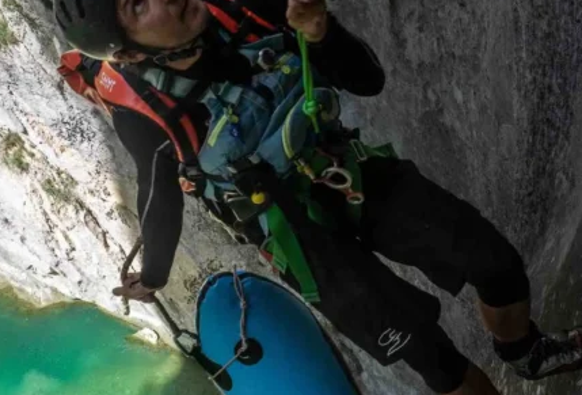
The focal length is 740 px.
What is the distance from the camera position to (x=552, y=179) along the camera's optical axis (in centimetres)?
376

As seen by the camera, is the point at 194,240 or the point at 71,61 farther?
the point at 194,240

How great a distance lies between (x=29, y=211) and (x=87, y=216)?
1.11 metres

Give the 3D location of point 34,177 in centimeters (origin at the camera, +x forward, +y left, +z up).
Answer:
(1136, 383, 30)

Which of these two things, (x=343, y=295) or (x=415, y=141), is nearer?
(x=343, y=295)

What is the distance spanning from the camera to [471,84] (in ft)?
13.3

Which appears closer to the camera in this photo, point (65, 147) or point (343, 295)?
point (343, 295)

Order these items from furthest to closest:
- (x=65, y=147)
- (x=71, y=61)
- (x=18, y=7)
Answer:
(x=65, y=147) → (x=18, y=7) → (x=71, y=61)

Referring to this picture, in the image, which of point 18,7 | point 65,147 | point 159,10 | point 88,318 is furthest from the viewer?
point 88,318

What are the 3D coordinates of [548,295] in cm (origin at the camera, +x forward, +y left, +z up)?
(358, -128, -48)

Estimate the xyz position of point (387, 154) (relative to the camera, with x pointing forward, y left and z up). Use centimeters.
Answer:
(317, -42, 19)

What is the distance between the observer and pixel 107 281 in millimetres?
12340

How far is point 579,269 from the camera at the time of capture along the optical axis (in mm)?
3162

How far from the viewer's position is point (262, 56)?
2.88 m

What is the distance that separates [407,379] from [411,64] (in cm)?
349

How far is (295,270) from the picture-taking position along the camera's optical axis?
307 cm

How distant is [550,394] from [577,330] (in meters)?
0.55

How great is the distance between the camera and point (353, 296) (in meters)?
3.04

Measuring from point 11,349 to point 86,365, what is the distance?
4.48 ft

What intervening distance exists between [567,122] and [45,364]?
1051 cm

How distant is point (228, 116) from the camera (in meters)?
2.86

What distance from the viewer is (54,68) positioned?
9.16 m

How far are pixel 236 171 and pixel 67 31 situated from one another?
0.80m
